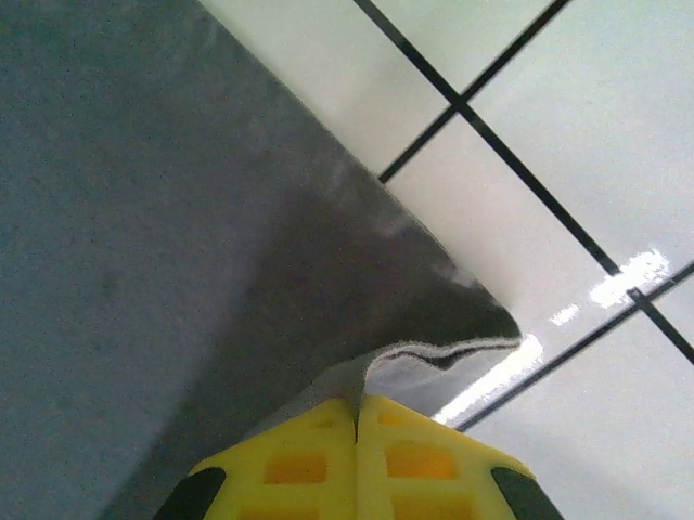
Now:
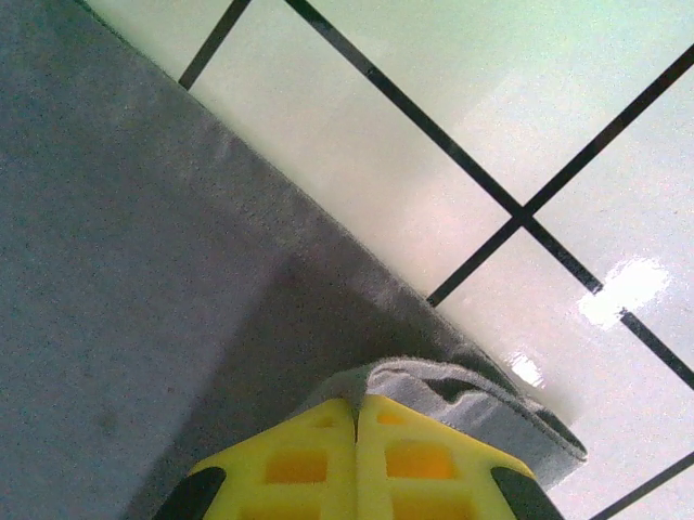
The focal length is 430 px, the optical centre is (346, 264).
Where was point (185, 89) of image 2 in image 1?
out of view
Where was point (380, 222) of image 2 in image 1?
[342, 108]
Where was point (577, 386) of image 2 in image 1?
[506, 259]
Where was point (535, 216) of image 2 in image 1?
[470, 104]
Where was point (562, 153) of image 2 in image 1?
[492, 47]
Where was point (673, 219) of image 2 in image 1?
[585, 107]
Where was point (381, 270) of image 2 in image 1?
[342, 149]
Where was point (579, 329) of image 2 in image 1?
[507, 207]
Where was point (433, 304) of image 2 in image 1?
[385, 182]
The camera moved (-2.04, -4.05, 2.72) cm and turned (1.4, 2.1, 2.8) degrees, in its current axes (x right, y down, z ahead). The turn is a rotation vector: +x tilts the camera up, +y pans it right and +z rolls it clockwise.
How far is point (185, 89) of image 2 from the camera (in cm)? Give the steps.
In image 1: out of view, so can't triangulate
Depth ~ 12.6 cm
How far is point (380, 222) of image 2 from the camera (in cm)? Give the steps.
In image 1: (342, 108)
Lens distortion: small
Without the rotation = (342, 108) rotated by (-1.4, -2.1, -2.8) degrees = (319, 120)
Parallax in y = 120 - 222 = -102 px
Pixels from centre = 120 - 264 = -144 px
Depth = (focal length * move down - pixels from centre * move ahead) / parallax = (430 * (-4.05) - (-144) * 2.72) / (-102) = (-1741.5 - (-391.68)) / (-102) = -1349.82 / (-102) = 13.2 cm
